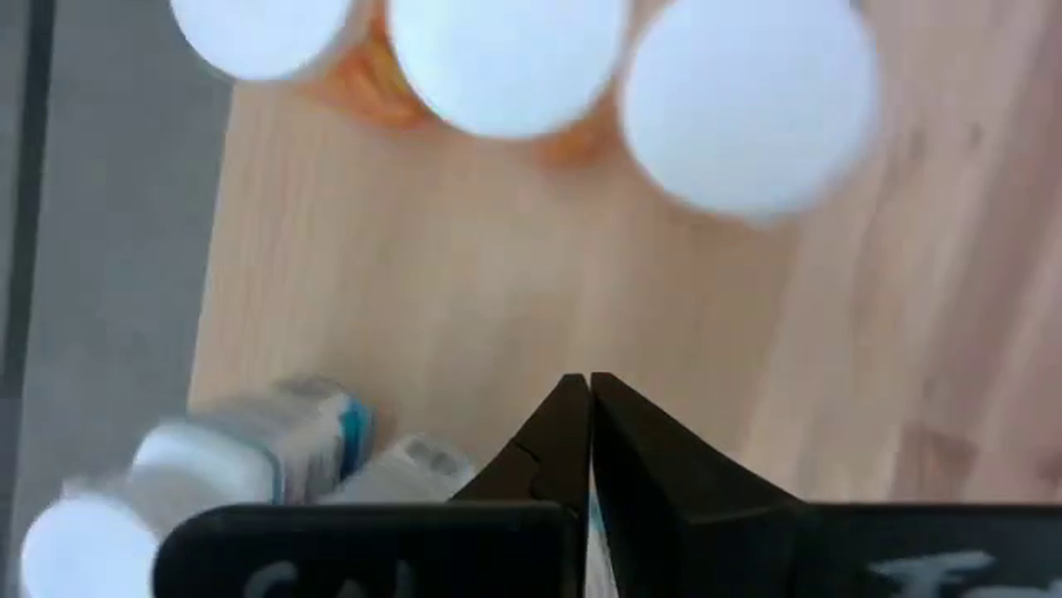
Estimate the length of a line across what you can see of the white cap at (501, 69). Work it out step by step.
Real size ≈ 4.1 cm
Edges: (404, 69), (614, 69)
Size in pixels = 614 - 404 = 210 px
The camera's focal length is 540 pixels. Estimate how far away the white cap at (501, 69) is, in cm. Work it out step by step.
Depth = focal length * real size / size in pixels = 540 * 4.1 / 210 = 10.5 cm
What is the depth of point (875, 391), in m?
0.296
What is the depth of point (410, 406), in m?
0.186
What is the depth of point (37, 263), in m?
1.369
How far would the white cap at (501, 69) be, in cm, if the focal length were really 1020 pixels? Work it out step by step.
Depth = focal length * real size / size in pixels = 1020 * 4.1 / 210 = 19.9 cm
